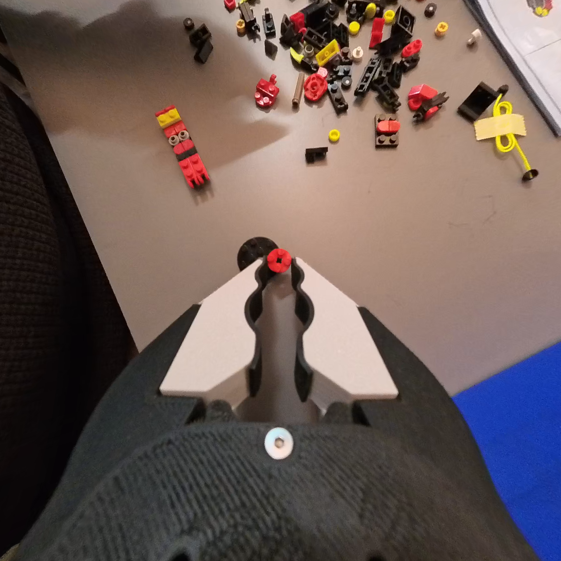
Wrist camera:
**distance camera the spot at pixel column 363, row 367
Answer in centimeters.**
about 7cm

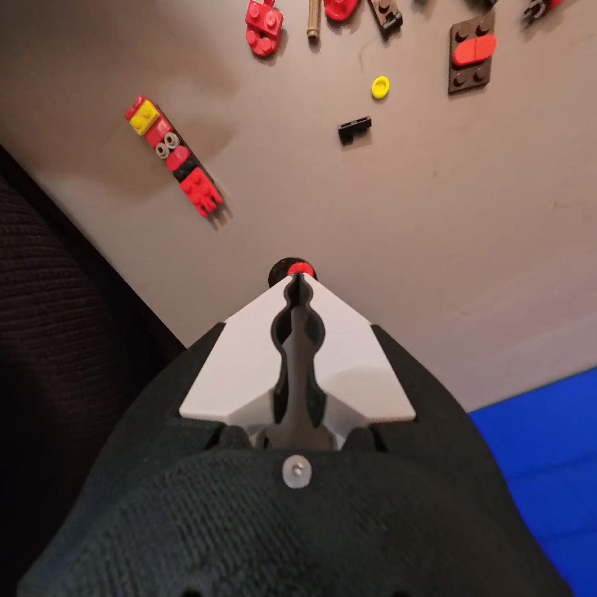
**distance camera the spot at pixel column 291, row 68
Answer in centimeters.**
about 13cm

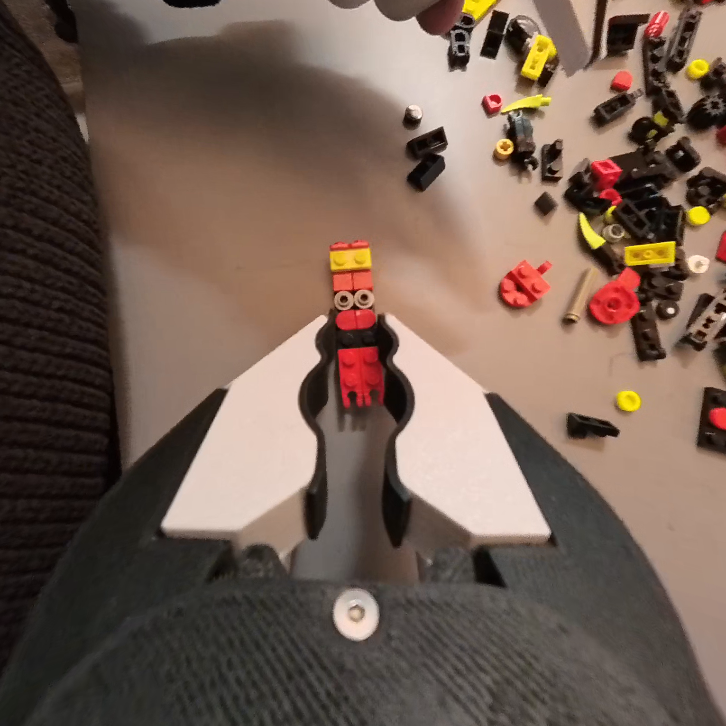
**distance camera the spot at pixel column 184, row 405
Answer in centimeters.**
about 15cm

